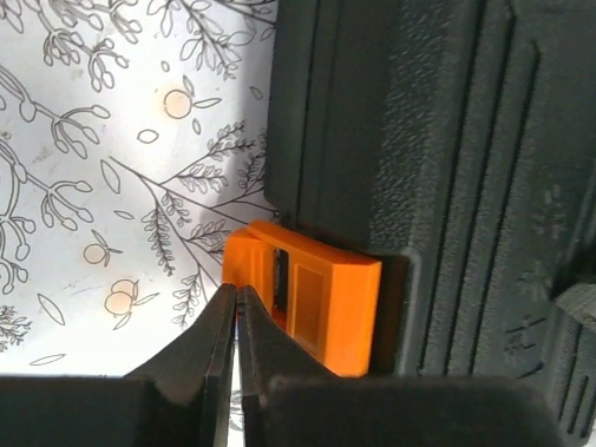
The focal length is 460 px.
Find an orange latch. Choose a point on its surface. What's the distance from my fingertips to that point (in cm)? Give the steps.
Where the fingertips would meet: at (234, 294), depth: about 14.9 cm
Orange latch: at (333, 283), depth: about 11.8 cm
Ahead = object depth - fingertip depth = 11.8 - 14.9 = -3.1 cm
Right of the fingertips: about 2.6 cm
Down from the fingertips: about -0.7 cm
Straight-line distance = sqrt(ahead^2 + right^2 + down^2) = sqrt((-3.1)^2 + 2.6^2 + (-0.7)^2) = 4.1 cm
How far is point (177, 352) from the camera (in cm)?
9.0
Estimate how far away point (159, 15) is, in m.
0.13
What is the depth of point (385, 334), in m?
0.13
